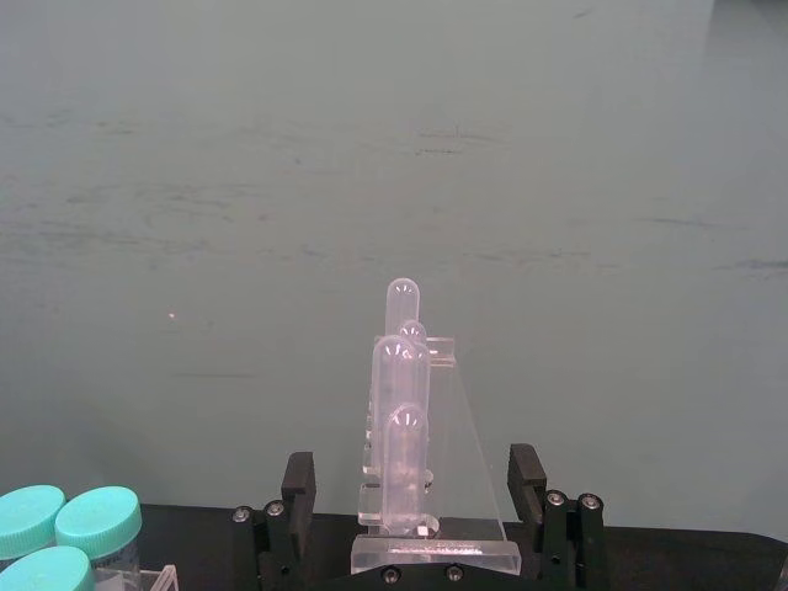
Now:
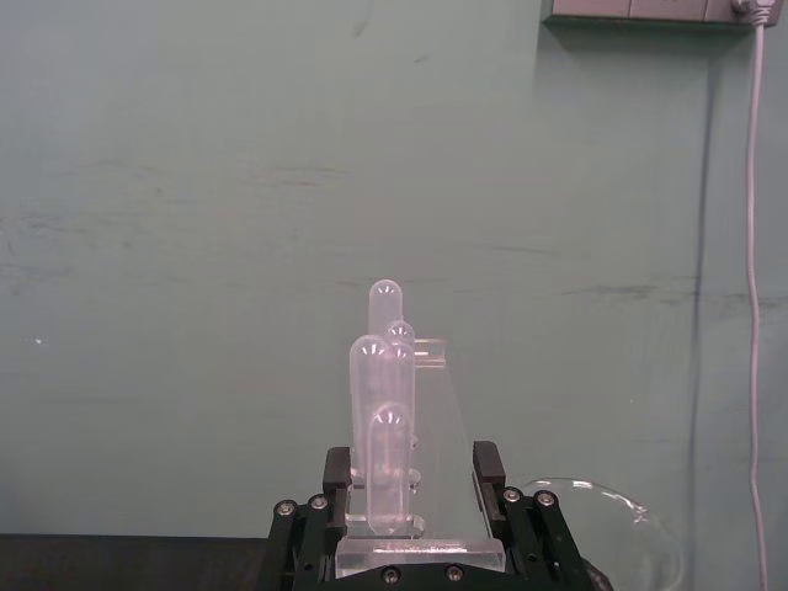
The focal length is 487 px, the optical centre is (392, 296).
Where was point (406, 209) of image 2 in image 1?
[555, 179]
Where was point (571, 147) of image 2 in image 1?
[739, 109]
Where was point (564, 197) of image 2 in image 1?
[725, 165]
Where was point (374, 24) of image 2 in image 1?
out of view
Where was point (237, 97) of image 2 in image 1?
[384, 61]
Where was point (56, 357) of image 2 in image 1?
[188, 330]
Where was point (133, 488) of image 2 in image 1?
[257, 459]
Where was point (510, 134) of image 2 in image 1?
[672, 97]
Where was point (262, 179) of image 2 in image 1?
[407, 147]
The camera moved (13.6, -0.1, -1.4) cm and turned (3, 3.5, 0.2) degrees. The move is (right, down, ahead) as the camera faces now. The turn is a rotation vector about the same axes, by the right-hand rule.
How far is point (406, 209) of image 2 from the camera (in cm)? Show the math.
Match in image 1: (555, 179)
Lens distortion: small
With the camera's turn undone = (555, 179) rotated by (-3, -3.5, -0.2) degrees = (521, 207)
Shift in x = 521 - 406 = 115 px
Pixels from centre = 521 - 392 = 129 px
Depth = (focal length * move right - pixels from centre * move ahead) / shift = (487 * 13.6 - 129 * (-1.4)) / 115 = (6623.2 - (-180.6)) / 115 = 6803.8 / 115 = 59.2 cm
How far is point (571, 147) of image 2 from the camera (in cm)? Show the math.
Match in image 1: (739, 109)
Lens distortion: small
With the camera's turn undone = (739, 109) rotated by (-3, -3.5, -0.2) degrees = (690, 143)
Shift in x = 690 - 571 = 119 px
Pixels from centre = 690 - 392 = 298 px
Depth = (focal length * move right - pixels from centre * move ahead) / shift = (487 * 13.6 - 298 * (-1.4)) / 119 = (6623.2 - (-417.2)) / 119 = 7040.4 / 119 = 59.2 cm
